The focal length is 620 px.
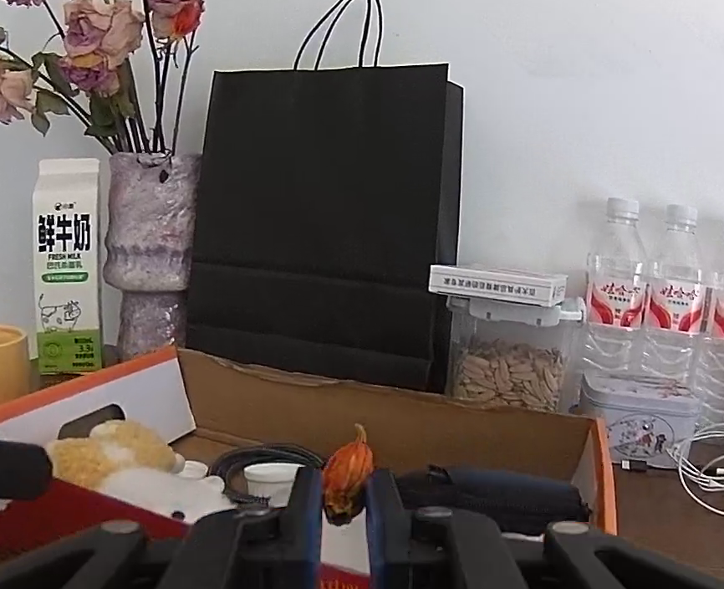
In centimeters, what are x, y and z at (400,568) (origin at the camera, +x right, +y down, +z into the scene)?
(0.6, 4.1, 8.6)

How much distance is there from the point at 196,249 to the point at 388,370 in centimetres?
23.0

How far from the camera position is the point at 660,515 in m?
0.388

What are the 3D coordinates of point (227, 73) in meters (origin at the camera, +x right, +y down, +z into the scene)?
(-0.134, -0.226, 0.595)

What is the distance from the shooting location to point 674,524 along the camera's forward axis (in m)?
0.377

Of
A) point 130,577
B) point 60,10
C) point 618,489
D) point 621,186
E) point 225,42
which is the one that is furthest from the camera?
point 60,10

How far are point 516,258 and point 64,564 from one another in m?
0.595

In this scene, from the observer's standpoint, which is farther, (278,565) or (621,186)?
(621,186)

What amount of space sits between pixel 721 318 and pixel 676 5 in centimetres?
32.8

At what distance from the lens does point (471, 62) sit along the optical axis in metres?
0.620

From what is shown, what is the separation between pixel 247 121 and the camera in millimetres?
590

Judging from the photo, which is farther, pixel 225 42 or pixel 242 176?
pixel 225 42

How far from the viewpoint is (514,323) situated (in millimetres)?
529

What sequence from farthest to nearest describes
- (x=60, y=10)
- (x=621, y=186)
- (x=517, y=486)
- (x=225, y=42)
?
(x=60, y=10) > (x=225, y=42) > (x=621, y=186) > (x=517, y=486)

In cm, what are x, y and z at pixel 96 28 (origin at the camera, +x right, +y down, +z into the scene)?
(-24.5, -25.3, 50.7)

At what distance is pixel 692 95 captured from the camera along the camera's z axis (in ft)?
1.817

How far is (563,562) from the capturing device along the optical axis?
0.250 feet

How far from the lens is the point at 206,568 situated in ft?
0.239

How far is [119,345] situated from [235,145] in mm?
264

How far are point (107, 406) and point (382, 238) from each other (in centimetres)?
27.7

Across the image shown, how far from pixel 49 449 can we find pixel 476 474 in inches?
8.85

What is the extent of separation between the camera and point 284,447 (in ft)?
1.435

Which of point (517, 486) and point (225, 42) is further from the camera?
point (225, 42)
